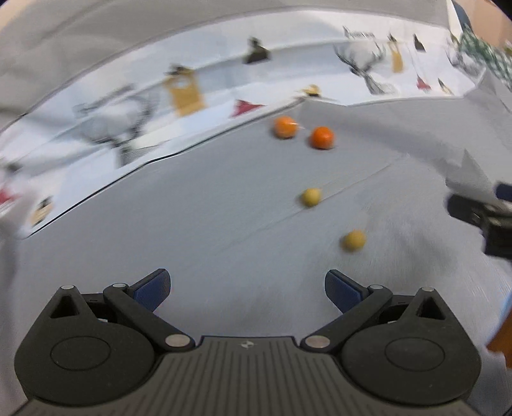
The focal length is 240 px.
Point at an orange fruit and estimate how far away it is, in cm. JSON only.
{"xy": [322, 136], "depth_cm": 36.8}
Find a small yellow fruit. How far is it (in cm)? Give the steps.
Pixel: (312, 197)
Opposite edges: (301, 197), (321, 197)
Size in the image = 321 - 301 = 20 px
Real size ≈ 2.7 cm
Distance from the camera = focal length * real size / size in the image = 240 * 2.7 / 20 = 32.4 cm
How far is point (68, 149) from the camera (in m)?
0.386
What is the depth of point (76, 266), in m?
0.291
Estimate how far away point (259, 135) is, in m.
0.411
